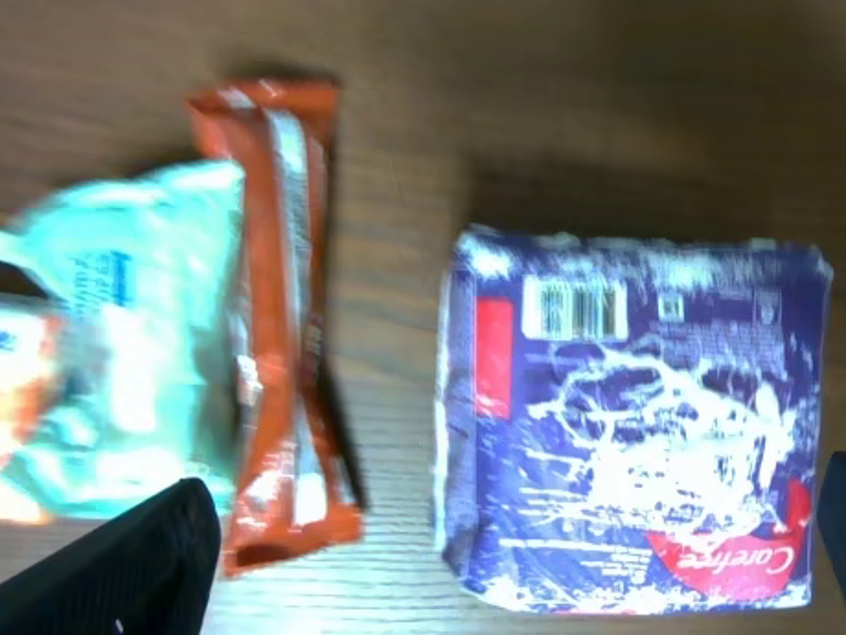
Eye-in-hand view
[INFO] fingertips → the green packet: 0.159 m
[INFO] forward distance from the jaw tips along the approach axis to the purple snack bag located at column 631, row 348: 0.092 m
[INFO] L/R of the purple snack bag w.r.t. gripper: Right
